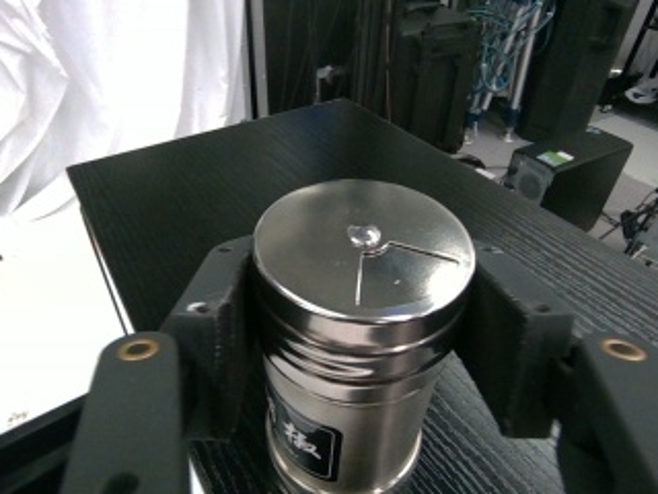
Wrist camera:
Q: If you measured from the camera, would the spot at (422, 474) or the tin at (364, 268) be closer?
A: the tin at (364, 268)
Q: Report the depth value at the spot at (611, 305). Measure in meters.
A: 0.18m
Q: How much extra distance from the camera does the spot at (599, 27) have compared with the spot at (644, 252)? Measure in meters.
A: 0.56m
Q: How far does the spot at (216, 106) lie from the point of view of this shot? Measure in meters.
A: 1.74m
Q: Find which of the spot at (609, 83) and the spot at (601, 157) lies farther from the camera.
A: the spot at (609, 83)
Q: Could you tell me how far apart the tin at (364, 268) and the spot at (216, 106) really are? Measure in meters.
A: 1.82m
